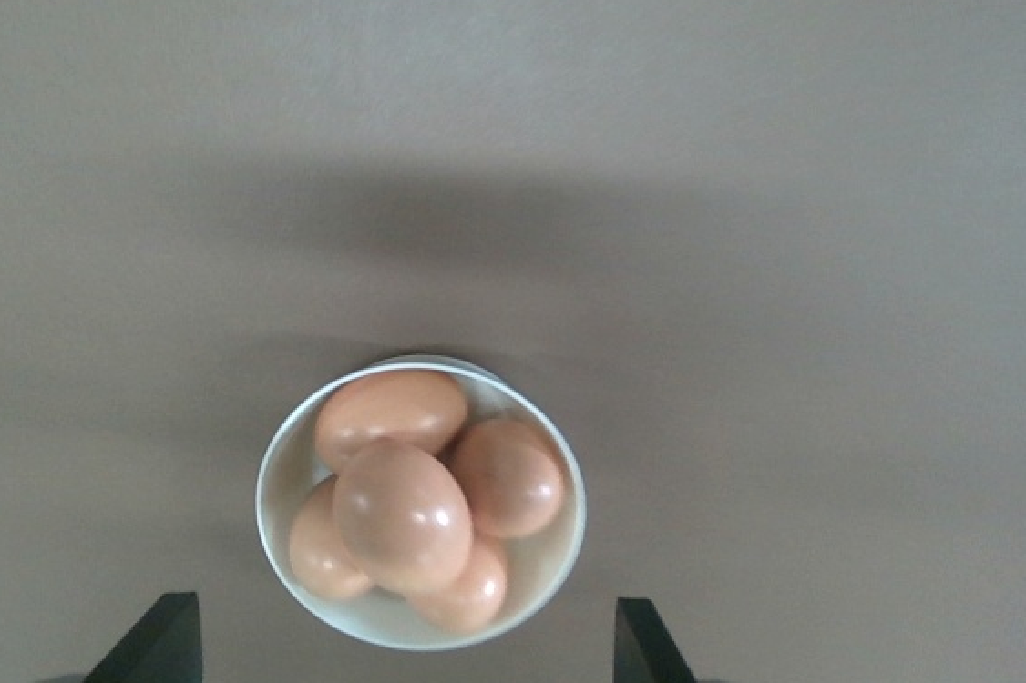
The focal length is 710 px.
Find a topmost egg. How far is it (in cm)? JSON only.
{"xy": [418, 408], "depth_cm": 25.3}
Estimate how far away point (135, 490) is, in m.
0.30
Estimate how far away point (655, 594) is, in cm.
32.0
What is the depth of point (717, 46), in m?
0.25
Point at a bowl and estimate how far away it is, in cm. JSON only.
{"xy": [378, 618], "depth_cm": 27.8}
